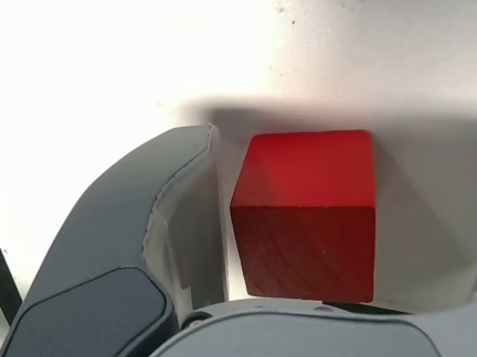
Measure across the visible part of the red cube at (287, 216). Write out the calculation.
Actual span: about 3.8 cm
Edges: (232, 216), (374, 216)
Apparent span = 374 - 232 = 142 px
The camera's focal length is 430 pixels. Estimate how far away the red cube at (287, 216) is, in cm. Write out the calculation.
Depth = focal length * actual span / apparent span = 430 * 3.8 / 142 = 11.5 cm
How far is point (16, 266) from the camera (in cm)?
23.9
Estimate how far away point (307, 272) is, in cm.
12.5
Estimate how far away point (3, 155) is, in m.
0.190
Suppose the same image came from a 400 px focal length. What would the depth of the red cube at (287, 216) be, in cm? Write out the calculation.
Depth = focal length * actual span / apparent span = 400 * 3.8 / 142 = 10.7 cm
